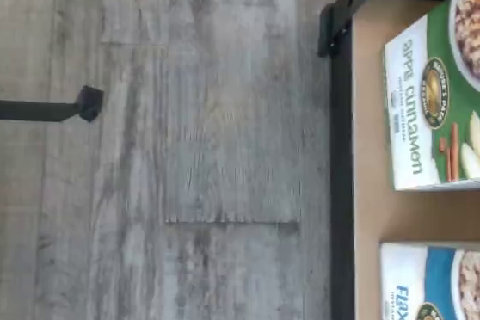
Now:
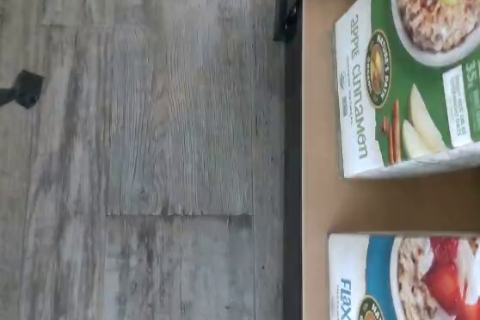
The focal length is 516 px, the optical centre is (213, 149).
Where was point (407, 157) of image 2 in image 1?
[466, 177]
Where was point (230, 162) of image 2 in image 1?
[279, 172]
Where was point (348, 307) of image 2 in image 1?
[405, 312]
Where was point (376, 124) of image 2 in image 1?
[432, 143]
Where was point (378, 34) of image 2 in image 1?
[435, 61]
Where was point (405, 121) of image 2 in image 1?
[464, 144]
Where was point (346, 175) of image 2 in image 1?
[397, 188]
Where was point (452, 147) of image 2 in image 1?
out of view
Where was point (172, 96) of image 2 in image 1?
[223, 110]
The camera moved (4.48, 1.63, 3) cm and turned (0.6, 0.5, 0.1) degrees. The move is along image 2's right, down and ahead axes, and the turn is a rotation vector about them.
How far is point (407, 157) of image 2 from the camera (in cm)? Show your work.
Same point in image 1: (466, 177)
Lens distortion: small
Without the rotation = (466, 177) rotated by (-0.6, -0.5, -0.1) degrees = (461, 182)
Parallax in x = 461 - 407 = 54 px
Pixels from centre = 461 - 213 = 248 px
Depth = (focal length · move right - pixels from centre · move ahead) / parallax = (516 · 4.48 - 248 · 3) / 54 = (2311.68 - 744) / 54 = 1567.68 / 54 = 29.0 cm
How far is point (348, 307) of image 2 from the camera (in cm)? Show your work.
Same point in image 1: (405, 312)
Lens distortion: small
Without the rotation = (405, 312) rotated by (-0.6, -0.5, -0.1) degrees = (401, 317)
Parallax in x = 401 - 348 = 53 px
Pixels from centre = 401 - 213 = 188 px
Depth = (focal length · move right - pixels from centre · move ahead) / parallax = (516 · 4.48 - 188 · 3) / 53 = (2311.68 - 564) / 53 = 1747.68 / 53 = 33.0 cm
